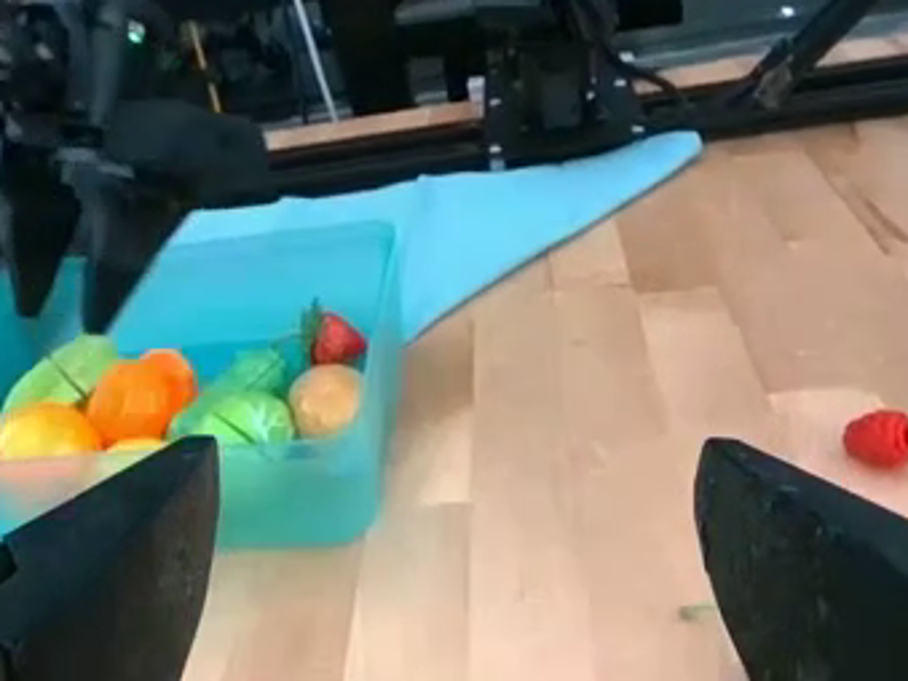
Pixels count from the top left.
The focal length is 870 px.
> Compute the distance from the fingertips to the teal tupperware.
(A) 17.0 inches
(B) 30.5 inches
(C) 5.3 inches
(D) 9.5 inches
A
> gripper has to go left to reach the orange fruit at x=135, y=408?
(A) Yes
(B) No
A
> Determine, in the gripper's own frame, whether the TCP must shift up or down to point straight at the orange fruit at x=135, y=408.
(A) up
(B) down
B
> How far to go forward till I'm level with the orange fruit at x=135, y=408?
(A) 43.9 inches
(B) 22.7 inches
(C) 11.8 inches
C
